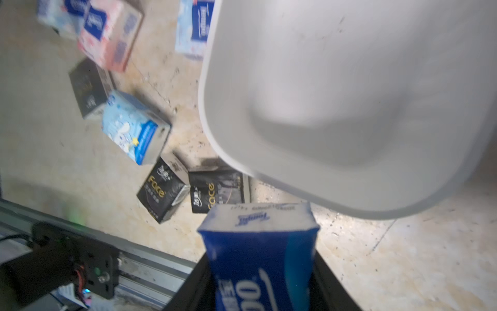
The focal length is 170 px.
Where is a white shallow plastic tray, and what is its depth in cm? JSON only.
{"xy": [347, 96], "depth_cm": 15.3}
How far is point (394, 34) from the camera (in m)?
0.136
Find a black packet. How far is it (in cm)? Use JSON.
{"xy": [161, 195], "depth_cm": 19.2}
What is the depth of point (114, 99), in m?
0.193
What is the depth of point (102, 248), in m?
0.245
